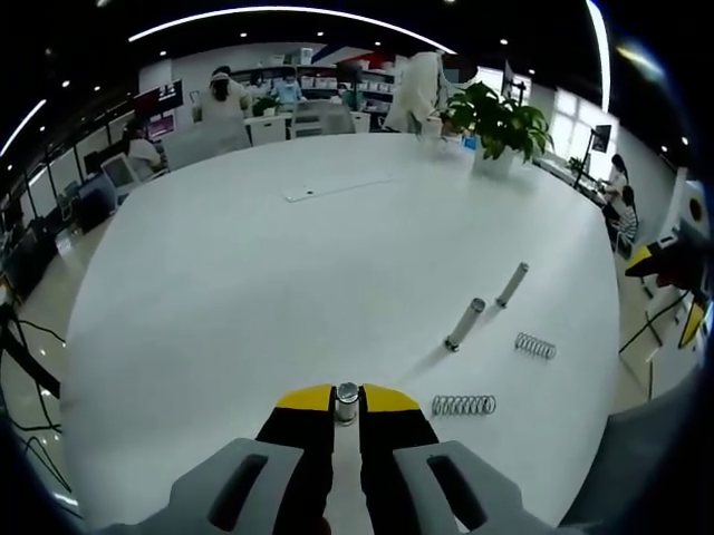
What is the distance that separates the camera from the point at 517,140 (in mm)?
518

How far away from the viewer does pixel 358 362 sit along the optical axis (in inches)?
7.30

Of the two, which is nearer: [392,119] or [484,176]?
[484,176]

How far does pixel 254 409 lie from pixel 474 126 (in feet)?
2.852

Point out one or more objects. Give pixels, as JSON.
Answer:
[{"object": "pin", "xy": [347, 402]}]

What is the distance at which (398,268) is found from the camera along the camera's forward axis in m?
0.274

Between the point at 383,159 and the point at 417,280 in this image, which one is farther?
the point at 383,159

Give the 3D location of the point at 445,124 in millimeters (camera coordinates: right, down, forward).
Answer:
(376, -612, 743)

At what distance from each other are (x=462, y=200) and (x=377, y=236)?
265 millimetres

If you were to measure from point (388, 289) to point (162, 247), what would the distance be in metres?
0.353

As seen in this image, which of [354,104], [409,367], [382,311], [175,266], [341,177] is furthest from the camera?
[354,104]

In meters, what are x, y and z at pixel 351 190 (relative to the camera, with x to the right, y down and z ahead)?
(0.001, -0.171, 0.440)

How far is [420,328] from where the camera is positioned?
21.2cm

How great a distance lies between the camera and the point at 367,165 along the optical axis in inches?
22.70

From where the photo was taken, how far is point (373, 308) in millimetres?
229

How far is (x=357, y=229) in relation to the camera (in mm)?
334

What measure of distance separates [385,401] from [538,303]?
275 mm

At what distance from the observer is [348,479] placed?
116 millimetres
